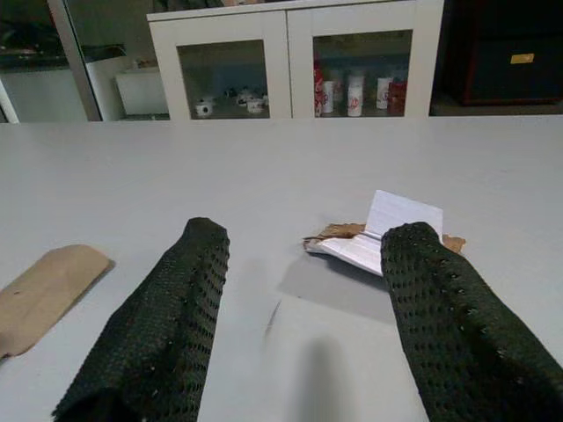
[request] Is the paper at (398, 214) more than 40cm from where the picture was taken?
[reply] Nope.
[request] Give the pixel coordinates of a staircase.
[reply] No staircase visible.
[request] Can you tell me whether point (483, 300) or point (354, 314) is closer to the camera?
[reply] Point (483, 300).
